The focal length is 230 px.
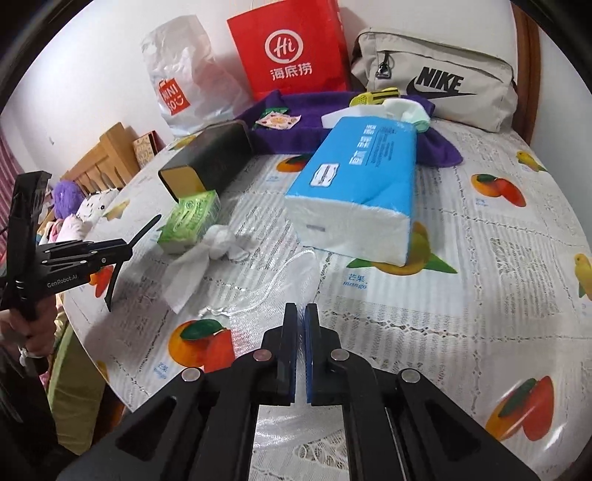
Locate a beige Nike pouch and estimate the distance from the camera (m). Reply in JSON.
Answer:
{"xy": [437, 78], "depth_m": 0.265}

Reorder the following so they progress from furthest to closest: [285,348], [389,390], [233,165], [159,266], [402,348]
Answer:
1. [233,165]
2. [159,266]
3. [402,348]
4. [285,348]
5. [389,390]

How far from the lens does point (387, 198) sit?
0.133 m

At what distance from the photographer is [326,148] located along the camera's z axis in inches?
7.17

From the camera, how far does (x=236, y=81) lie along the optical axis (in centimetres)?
43.3

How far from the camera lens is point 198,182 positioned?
0.780 feet

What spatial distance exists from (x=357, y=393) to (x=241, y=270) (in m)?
0.152

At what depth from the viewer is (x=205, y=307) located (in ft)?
0.572

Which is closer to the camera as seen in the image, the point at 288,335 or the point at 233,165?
the point at 288,335

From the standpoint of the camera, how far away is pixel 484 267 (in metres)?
0.142

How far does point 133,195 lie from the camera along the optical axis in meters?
0.368

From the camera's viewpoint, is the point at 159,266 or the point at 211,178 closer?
the point at 159,266

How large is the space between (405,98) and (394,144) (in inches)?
10.63

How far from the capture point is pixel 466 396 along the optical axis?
92 mm

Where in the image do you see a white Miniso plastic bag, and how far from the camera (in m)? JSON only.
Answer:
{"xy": [185, 89], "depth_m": 0.370}

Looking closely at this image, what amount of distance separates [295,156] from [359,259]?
0.189 m

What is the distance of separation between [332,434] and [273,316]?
0.083m

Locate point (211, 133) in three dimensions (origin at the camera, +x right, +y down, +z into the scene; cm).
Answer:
(-12.5, -16.4, 27.0)

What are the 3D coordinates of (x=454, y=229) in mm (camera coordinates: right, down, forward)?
(138, -20, 171)

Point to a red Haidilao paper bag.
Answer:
(292,52)
